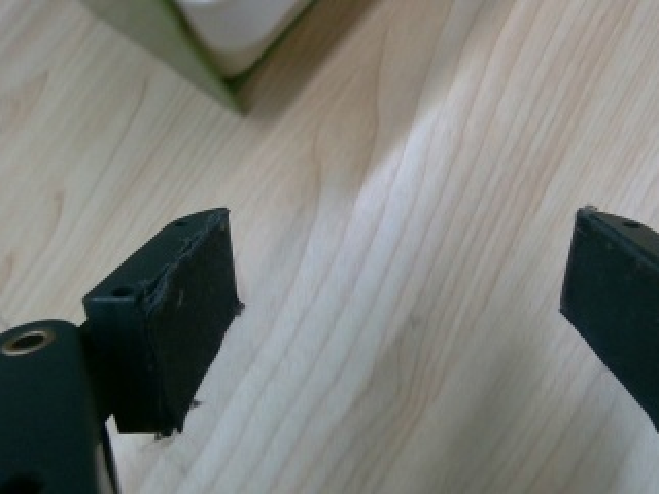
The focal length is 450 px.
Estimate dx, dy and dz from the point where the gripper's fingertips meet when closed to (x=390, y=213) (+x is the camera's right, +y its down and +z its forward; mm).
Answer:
(7, -7, 49)

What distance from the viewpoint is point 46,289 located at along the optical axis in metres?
0.188

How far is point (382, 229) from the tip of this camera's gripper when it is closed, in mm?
49

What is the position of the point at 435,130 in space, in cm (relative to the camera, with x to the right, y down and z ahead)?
(3.9, -4.2, 16.0)

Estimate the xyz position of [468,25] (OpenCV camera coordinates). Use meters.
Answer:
(0.055, -0.087, 0.171)

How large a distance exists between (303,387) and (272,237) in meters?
0.055

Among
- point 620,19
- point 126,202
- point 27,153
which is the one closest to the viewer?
point 620,19

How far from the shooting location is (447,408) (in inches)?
5.22

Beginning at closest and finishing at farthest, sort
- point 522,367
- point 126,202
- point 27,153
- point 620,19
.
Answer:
point 522,367
point 620,19
point 126,202
point 27,153

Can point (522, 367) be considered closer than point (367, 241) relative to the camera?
Yes

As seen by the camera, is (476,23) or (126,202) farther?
(126,202)

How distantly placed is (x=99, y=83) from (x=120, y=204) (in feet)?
0.221

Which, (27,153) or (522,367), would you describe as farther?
(27,153)

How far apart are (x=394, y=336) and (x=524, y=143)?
80 millimetres

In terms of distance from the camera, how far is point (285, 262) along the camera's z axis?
0.162 m

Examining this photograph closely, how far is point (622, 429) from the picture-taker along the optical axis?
0.117 meters

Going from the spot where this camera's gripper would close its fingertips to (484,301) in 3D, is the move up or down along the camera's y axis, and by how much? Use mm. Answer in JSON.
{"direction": "down", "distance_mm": 22}

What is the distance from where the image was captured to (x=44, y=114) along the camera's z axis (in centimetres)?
21.9

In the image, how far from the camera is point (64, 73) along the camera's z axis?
0.225 meters

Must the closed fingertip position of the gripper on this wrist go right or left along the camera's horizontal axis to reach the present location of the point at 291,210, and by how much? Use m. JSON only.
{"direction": "left", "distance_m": 0.028}

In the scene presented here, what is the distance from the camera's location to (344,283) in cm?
15.4

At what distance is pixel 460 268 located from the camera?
0.143 meters

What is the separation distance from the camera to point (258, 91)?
0.190 meters

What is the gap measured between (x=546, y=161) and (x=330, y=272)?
8.3cm

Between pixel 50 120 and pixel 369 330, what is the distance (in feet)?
0.590

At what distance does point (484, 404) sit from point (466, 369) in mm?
11

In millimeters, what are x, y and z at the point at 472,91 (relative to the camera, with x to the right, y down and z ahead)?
(53, -57, 161)
